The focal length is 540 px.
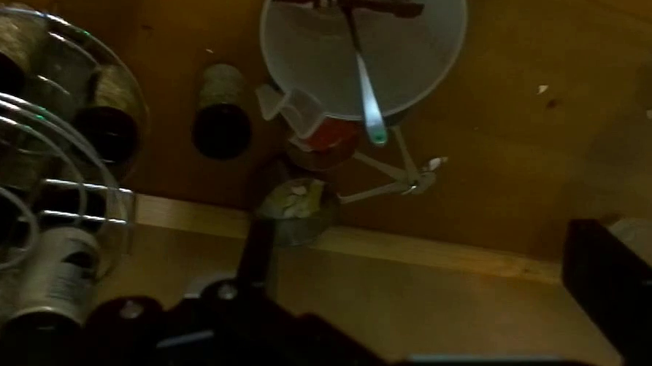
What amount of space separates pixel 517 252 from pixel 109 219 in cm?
51.2

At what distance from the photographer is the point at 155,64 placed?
0.46m

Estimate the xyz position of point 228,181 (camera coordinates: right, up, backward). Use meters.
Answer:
(-0.100, 0.001, -0.552)

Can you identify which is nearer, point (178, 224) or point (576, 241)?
point (576, 241)

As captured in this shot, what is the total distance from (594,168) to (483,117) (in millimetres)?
173

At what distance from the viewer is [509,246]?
68.2cm

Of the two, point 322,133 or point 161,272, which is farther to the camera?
point 322,133

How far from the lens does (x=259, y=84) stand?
490 mm

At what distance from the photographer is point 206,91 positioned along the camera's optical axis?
43.1cm

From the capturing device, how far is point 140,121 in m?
0.40

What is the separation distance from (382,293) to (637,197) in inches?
14.10

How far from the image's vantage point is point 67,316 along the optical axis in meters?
0.32

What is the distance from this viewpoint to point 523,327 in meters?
0.59

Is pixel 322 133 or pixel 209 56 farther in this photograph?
pixel 322 133

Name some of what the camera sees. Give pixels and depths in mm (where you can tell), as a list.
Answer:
- clear plastic measuring jug [415,41]
- fork [368,85]: 384 mm

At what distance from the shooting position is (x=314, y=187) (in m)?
0.54

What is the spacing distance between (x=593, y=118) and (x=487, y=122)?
0.12 metres

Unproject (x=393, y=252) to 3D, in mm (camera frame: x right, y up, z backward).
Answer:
(77, -79, -609)
